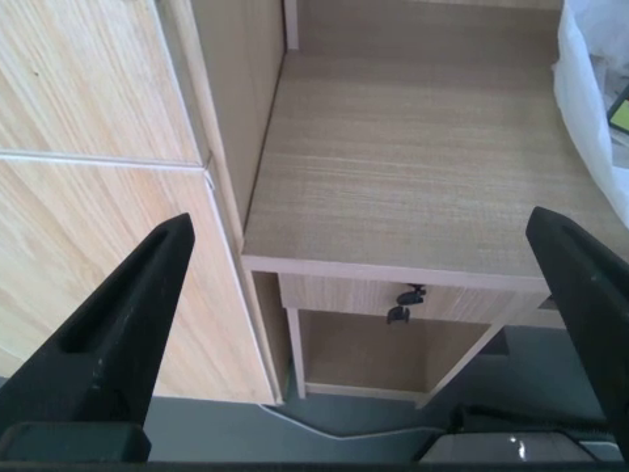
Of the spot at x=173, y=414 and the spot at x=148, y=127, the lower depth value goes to the spot at x=148, y=127.
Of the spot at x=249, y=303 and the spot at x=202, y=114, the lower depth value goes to the spot at x=202, y=114.
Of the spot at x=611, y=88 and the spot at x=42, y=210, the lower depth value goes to the spot at x=42, y=210.
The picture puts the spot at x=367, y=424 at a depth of 96.2 centimetres.
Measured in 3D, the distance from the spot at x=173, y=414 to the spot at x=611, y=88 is 100.6 centimetres.
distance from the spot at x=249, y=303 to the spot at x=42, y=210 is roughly 22.8 centimetres
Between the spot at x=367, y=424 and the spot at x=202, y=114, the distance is 86.6 centimetres.
